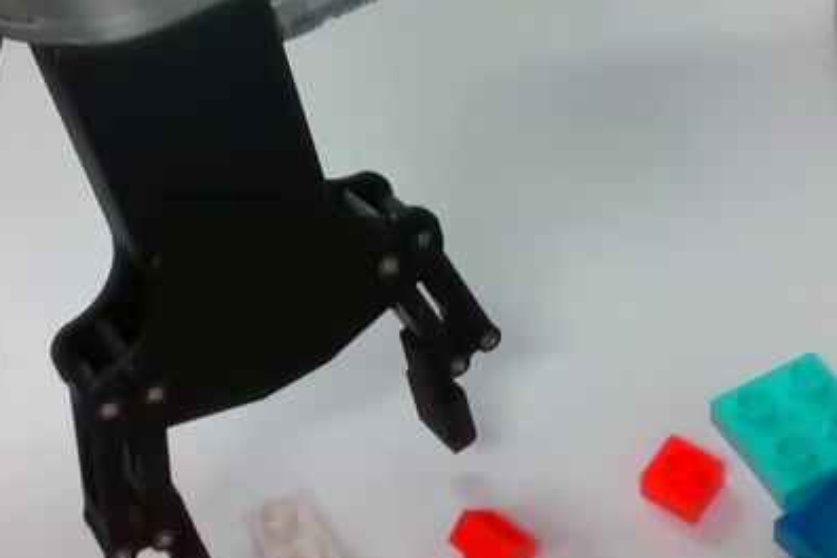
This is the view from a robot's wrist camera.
Operator: If the teal block near x=795, y=425 stays put and the small white block near x=292, y=544 is nudged so they touch, which way is the small white block near x=292, y=544 nudged, right or left, as the camera sees it?
Robot: right
Operator: If the wrist rolled 180 degrees so the camera is upside down, would the small white block near x=292, y=544 show up to the right or left of the red block near x=683, y=478?
Robot: right
Operator: Swinging the camera to the right, is the red block near x=683, y=478 lost from view later or earlier than the middle of the current shot?
Robot: later
